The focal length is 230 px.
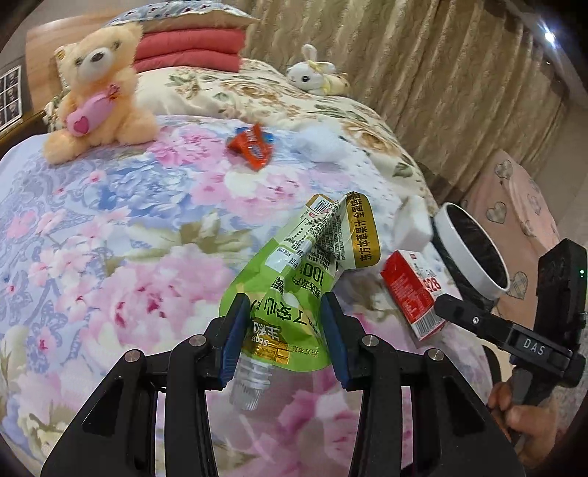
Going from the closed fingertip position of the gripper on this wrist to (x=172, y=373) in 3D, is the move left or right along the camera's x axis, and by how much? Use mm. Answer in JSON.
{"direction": "left", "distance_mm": 35}

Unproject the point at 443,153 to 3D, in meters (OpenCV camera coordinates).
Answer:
(1.293, -0.699, 1.382)

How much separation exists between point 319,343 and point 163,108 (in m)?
0.625

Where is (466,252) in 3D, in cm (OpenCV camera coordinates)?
(25.9, 1.6, 24.3)

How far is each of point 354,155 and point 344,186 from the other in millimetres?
149

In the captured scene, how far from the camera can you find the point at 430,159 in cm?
145.0

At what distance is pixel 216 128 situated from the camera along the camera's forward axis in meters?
0.354

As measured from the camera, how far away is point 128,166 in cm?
23.0

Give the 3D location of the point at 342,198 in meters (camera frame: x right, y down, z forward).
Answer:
(0.036, -0.026, 0.133)

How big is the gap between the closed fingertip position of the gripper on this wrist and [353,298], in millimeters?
84

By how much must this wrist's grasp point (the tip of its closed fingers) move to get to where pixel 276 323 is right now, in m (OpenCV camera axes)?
(-0.003, 0.002, -0.035)

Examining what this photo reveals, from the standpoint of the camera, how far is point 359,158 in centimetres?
42.0

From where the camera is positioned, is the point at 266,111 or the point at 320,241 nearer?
the point at 320,241

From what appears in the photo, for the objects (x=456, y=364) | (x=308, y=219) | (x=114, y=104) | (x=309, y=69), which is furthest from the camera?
(x=309, y=69)

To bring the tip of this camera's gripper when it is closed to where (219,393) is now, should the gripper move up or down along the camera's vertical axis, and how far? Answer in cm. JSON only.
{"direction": "down", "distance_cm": 5.9}

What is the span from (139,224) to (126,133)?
0.181 m

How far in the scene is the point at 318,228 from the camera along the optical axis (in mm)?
120

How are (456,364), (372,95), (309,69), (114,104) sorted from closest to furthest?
(456,364) < (114,104) < (309,69) < (372,95)

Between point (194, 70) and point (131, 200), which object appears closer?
point (131, 200)

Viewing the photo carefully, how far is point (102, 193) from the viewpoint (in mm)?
190

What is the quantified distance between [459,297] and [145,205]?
389mm

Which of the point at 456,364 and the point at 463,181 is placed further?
the point at 463,181

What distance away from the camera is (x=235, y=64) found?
649 millimetres

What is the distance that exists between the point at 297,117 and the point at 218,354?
0.558 metres

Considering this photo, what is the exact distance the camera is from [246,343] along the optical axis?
0.097 meters

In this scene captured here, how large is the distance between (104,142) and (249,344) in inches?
13.95

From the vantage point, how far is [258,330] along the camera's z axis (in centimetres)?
9.6
